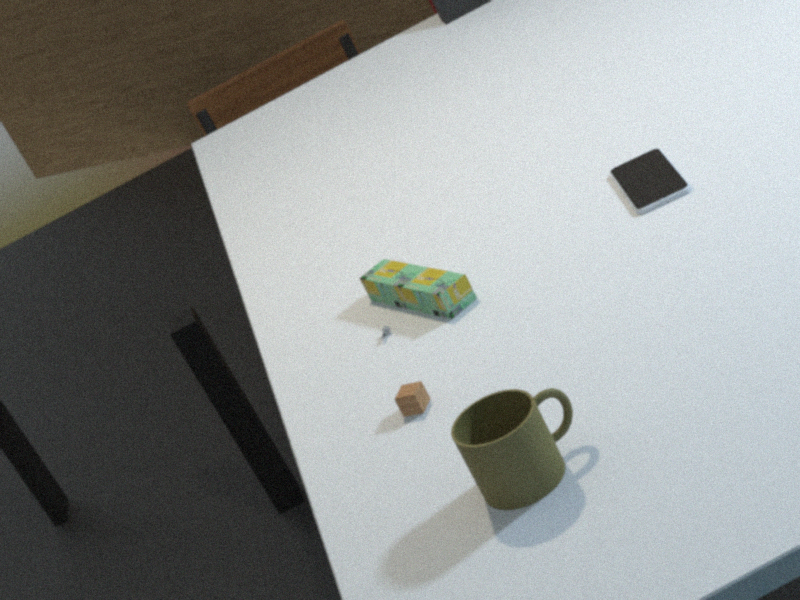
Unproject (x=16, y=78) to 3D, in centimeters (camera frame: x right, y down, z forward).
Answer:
(-168.8, -97.5, 653.7)

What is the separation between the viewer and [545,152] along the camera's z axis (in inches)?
86.73

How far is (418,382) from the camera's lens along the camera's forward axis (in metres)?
1.726

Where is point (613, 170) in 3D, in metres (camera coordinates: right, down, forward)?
(0.291, -0.177, 2.026)

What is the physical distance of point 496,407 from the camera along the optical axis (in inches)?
60.07

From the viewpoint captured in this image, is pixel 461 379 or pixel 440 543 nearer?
pixel 440 543

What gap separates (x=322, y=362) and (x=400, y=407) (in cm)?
24.6

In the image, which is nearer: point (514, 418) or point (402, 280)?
point (514, 418)

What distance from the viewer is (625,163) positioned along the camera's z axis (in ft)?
6.655

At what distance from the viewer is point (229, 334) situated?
4436 mm

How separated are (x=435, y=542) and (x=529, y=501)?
0.343ft

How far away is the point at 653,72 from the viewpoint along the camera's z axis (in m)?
2.280

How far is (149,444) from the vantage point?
13.287ft

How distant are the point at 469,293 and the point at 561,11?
0.997 meters

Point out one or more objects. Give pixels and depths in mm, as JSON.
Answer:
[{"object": "mug", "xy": [514, 456], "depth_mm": 1451}, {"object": "phone", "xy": [649, 181], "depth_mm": 1949}]

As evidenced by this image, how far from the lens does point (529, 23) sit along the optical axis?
274.1 cm

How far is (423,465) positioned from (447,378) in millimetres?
167

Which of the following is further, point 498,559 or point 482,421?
point 482,421
